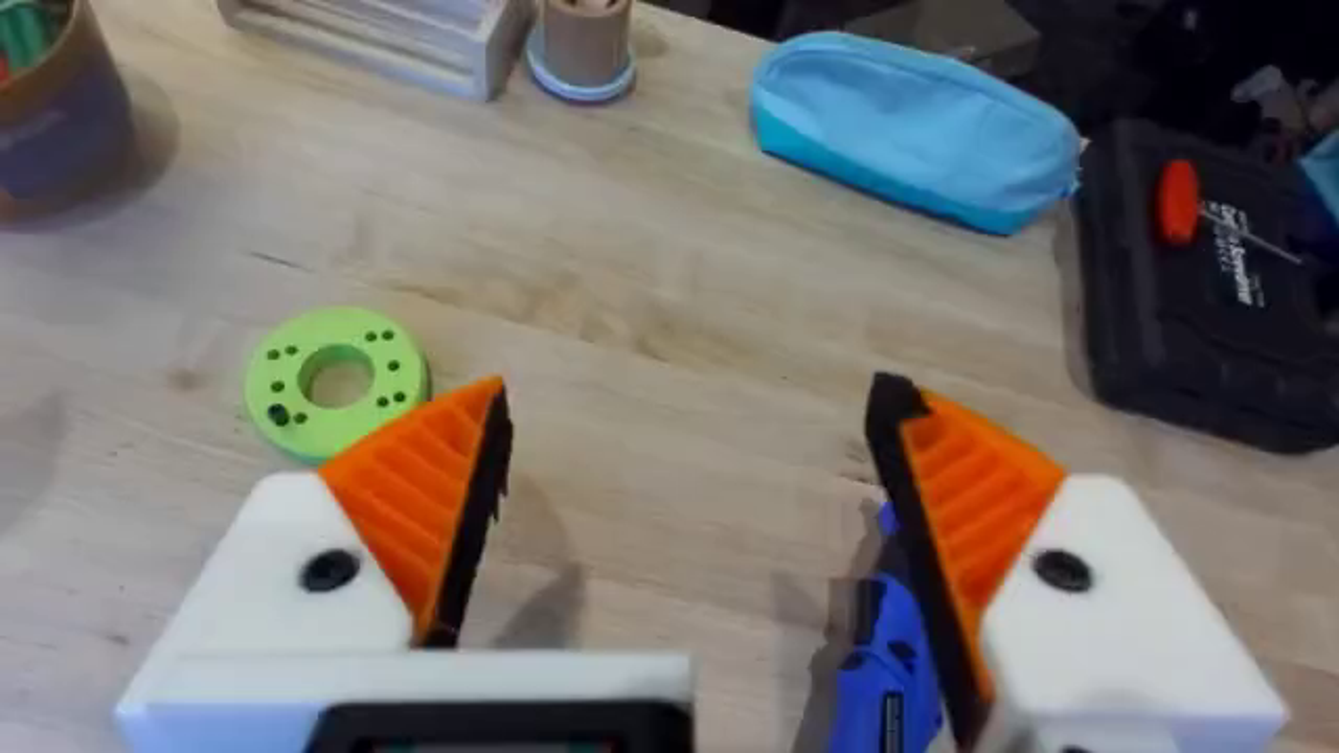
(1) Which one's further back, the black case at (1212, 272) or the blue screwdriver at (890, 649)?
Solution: the black case
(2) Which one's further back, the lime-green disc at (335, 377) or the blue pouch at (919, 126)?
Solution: the blue pouch
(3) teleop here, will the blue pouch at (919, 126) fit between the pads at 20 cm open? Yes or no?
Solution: yes
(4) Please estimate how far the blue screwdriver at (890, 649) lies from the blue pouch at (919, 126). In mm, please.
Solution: 343 mm
